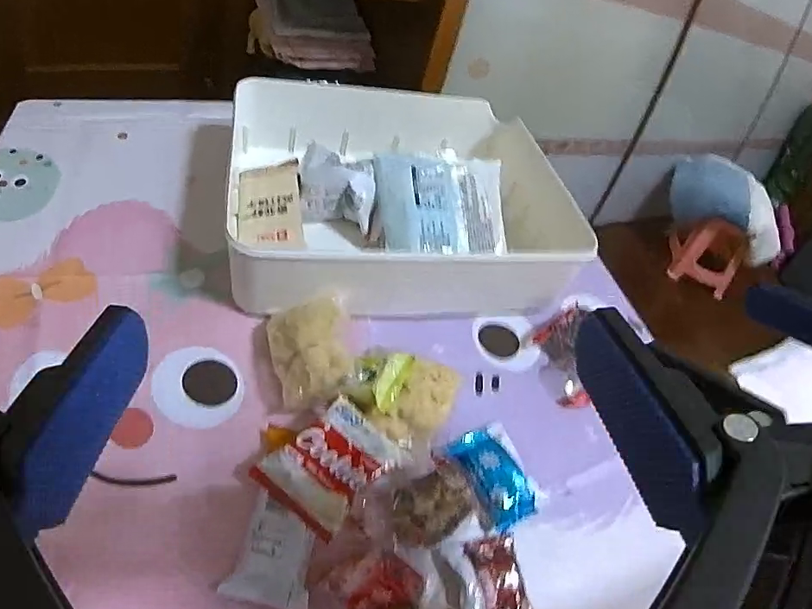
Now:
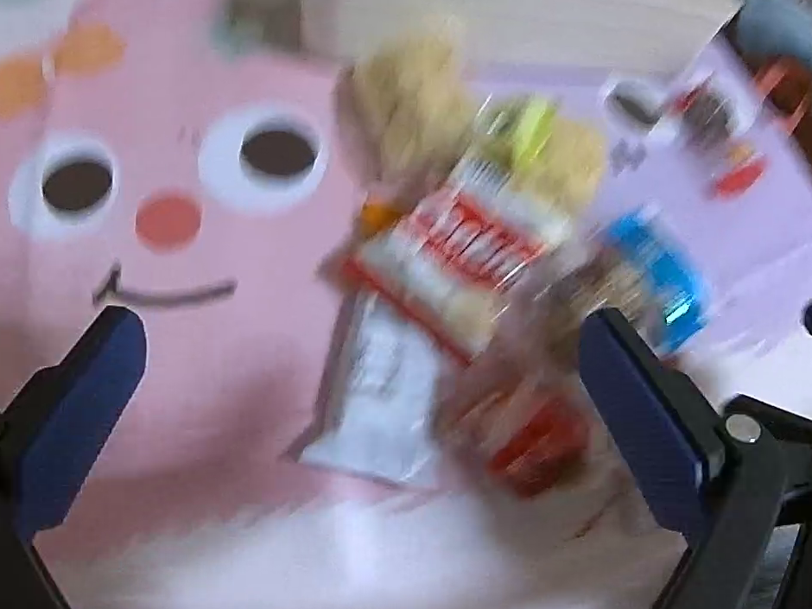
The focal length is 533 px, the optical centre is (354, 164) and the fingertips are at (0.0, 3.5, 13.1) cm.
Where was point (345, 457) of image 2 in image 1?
[248, 592]
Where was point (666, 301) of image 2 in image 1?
[497, 497]
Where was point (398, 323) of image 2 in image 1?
[284, 510]
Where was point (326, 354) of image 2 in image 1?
[239, 526]
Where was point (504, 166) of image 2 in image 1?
[365, 409]
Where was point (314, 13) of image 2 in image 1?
[237, 279]
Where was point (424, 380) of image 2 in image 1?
[300, 548]
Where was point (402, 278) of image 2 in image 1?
[288, 482]
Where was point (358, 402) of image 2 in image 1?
[257, 557]
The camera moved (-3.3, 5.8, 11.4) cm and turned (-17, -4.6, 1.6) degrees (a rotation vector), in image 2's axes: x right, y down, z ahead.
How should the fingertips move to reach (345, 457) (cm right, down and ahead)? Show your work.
Match in image 1: (248, 592)
Lens distortion: too large to triangulate
Depth: about 18.9 cm
Right of the camera: about -0.3 cm
Down from the camera: about 11.6 cm
Offset = (right, down, depth) - fingertips = (-0.3, 11.6, 18.9) - (0.0, 3.5, 13.1) = (-0.3, 8.1, 5.8) cm
Between the fingers? no
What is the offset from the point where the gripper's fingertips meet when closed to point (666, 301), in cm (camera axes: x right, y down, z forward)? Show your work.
Match in image 1: (497, 497)
Lens distortion: too large to triangulate
Depth: about 22.6 cm
Right of the camera: about 15.5 cm
Down from the camera: about 6.8 cm
Offset = (right, down, depth) - fingertips = (15.5, 6.8, 22.6) - (0.0, 3.5, 13.1) = (15.5, 3.3, 9.5) cm
Between the fingers? no
